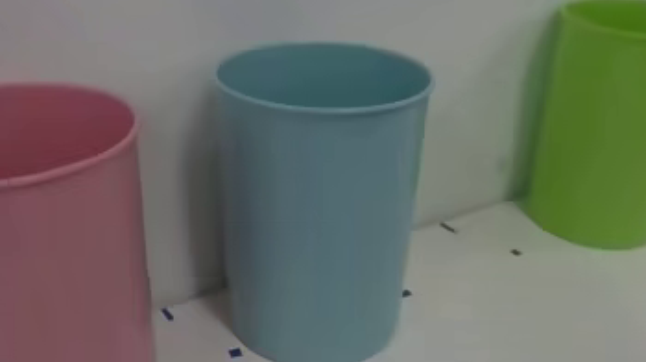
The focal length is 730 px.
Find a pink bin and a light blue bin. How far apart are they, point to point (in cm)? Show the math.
Pink bin: pixel (21, 250), depth ≈ 39.9 cm
Light blue bin: pixel (320, 172), depth ≈ 49.8 cm
Gap in the image plane ≈ 17.7 cm
Depth gap = 49.8 − 39.9 = 9.9 cm
Straight-line distance = √(gap in the image plane² + depth gap²) = √(17.7² + 9.9²) = 20.3 cm
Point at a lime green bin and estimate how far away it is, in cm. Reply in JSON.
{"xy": [621, 111], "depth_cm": 69.7}
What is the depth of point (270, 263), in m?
0.552
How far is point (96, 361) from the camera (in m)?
0.466
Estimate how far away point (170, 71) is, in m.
0.567
